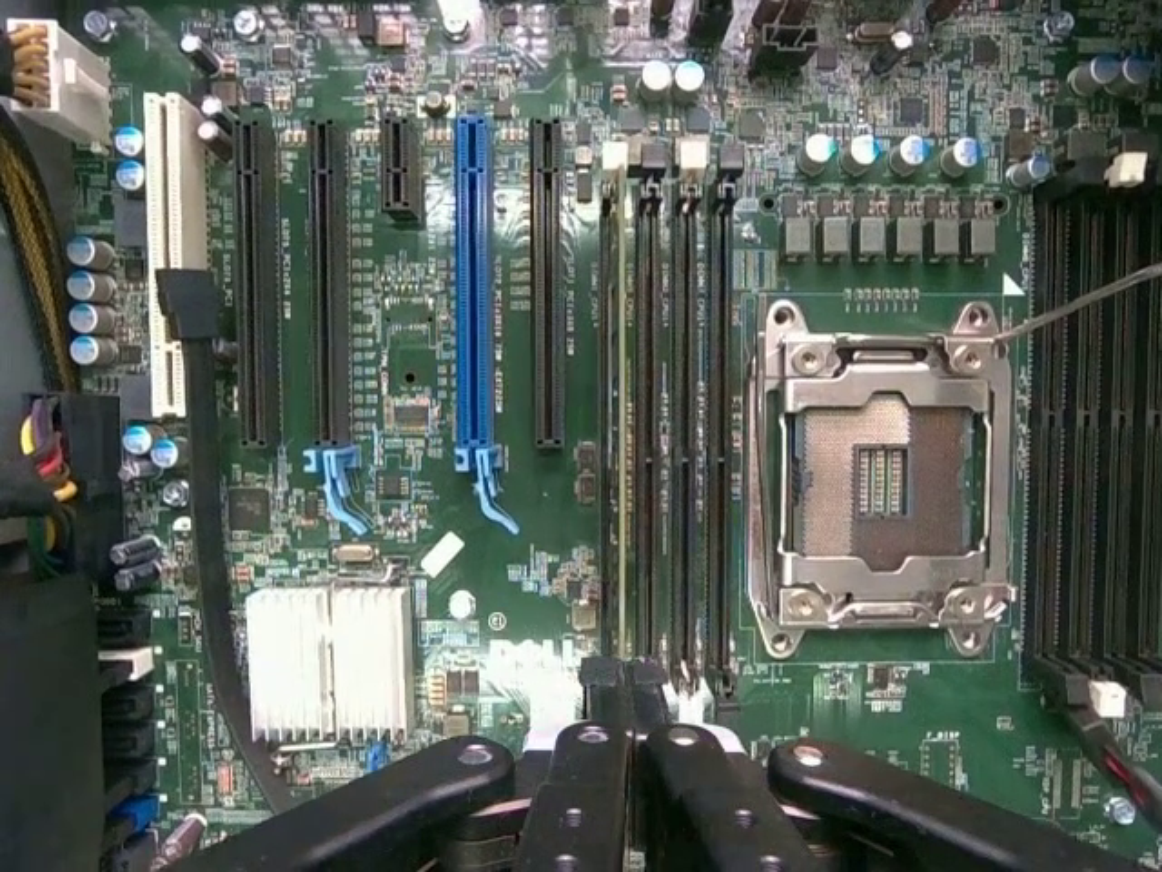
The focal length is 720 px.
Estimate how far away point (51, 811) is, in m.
0.17
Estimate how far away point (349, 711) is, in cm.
20.0
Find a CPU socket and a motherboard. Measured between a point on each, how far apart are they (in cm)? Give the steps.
CPU socket: pixel (877, 435), depth: about 20.4 cm
Motherboard: pixel (571, 273), depth: about 20.4 cm
Gap in the image plane: about 9.9 cm
Depth gap = 20.4 - 20.4 = 0.0 cm
Total distance = sqrt(gap in the image plane^2 + depth gap^2) = sqrt(9.9^2 + 0.0^2) = 9.9 cm
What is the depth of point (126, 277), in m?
0.20
